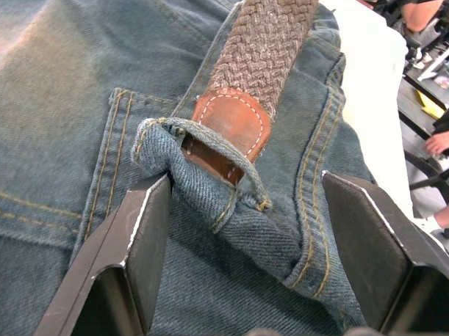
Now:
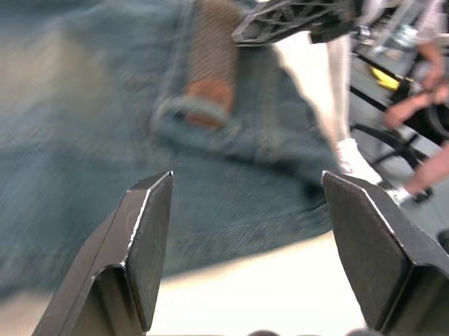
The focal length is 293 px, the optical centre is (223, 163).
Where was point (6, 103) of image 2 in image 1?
[112, 50]
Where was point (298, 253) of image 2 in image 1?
hidden
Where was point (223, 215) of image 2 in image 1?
[299, 186]
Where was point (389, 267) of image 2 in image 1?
on the gripper
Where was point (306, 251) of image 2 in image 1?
hidden
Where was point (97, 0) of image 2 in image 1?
out of view
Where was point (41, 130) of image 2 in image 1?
[141, 79]
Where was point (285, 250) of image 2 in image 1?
hidden
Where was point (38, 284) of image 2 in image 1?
hidden
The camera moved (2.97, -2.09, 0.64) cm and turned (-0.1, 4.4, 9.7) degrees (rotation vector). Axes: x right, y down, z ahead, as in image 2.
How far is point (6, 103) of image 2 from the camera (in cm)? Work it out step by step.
Match in image 1: (112, 50)
Lens distortion: small
With the camera's turn undone = (112, 50) rotated by (0.1, -4.4, -9.7) degrees = (67, 68)
Parallax in x = 67 - 6 = 61 px
Pixels from centre = 67 - 223 = -156 px
Depth = (focal length · move right - pixels from centre · move ahead) / parallax = (293 · 2.97 - (-156) · 0.64) / 61 = (870.21 - (-99.84)) / 61 = 970.05 / 61 = 15.9 cm
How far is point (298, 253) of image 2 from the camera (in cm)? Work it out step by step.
Match in image 1: hidden, so can't triangulate
Depth ≈ 14.9 cm
